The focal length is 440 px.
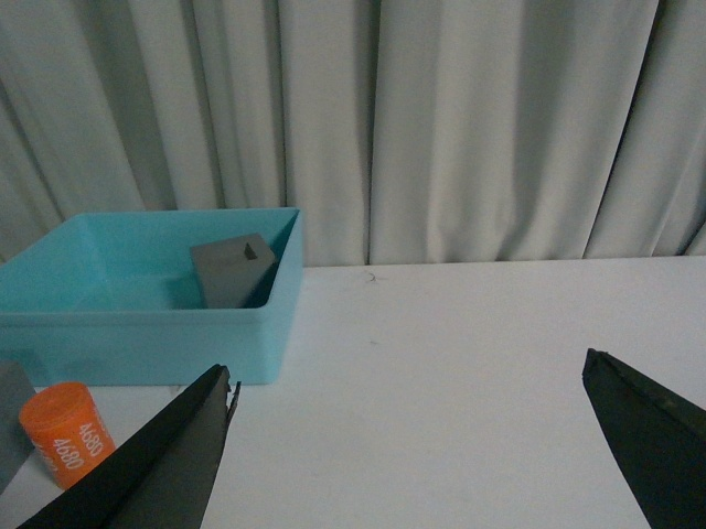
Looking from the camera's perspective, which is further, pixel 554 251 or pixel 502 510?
pixel 554 251

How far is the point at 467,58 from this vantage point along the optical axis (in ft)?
1.635

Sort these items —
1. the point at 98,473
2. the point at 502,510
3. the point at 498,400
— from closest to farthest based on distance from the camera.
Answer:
the point at 98,473 → the point at 502,510 → the point at 498,400

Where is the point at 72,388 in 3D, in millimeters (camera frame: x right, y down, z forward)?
(-224, 95, 346)

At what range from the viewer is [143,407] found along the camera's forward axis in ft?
1.431

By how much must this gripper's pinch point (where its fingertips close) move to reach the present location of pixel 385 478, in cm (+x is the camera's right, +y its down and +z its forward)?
(1.9, 15.2, 26.4)

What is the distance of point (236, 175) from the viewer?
0.577 metres

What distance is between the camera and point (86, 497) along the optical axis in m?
0.063

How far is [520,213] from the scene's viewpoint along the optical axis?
2.026 feet

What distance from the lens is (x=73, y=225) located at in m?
0.577

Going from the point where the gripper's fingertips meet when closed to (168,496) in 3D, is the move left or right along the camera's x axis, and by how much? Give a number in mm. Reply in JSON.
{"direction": "left", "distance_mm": 39}

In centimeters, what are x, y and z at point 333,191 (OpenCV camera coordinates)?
(-2.7, -10.7, 59.6)

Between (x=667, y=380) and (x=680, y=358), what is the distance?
0.046m

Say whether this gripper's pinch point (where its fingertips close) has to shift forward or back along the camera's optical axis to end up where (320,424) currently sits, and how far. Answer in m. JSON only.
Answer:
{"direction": "forward", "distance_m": 0.312}

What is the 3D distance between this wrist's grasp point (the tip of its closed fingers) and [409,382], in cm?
37.1

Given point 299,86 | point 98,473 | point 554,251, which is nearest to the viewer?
point 98,473

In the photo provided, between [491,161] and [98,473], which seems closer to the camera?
[98,473]

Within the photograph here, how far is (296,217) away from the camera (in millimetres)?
561

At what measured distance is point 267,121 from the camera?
1.774 feet

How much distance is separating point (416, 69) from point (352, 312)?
297mm

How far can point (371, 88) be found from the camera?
0.537 m

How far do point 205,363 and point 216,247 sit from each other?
0.161 m

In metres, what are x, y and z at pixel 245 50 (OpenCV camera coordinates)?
(-0.121, -0.246, 0.488)

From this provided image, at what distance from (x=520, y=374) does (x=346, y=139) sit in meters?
0.347

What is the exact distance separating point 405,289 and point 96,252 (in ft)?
1.437

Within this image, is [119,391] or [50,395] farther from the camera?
[119,391]

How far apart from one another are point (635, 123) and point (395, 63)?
30.6 centimetres
